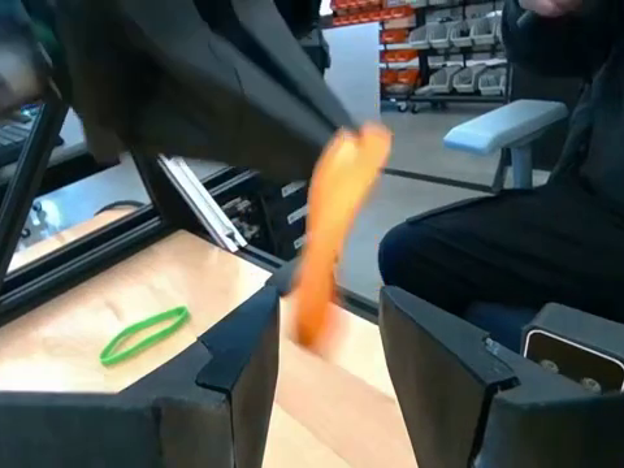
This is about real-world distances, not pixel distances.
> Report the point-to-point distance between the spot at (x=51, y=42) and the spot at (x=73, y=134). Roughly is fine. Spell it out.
Seventy-four centimetres
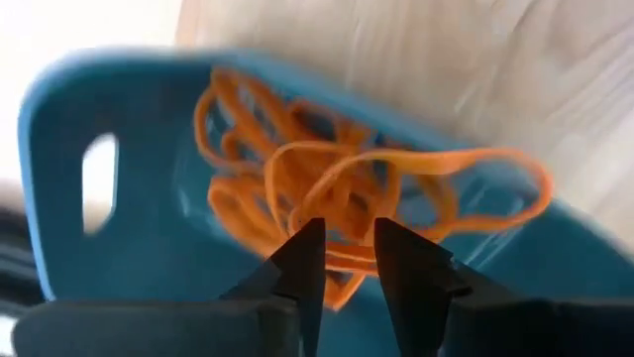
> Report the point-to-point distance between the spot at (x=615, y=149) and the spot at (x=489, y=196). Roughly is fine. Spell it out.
Four centimetres
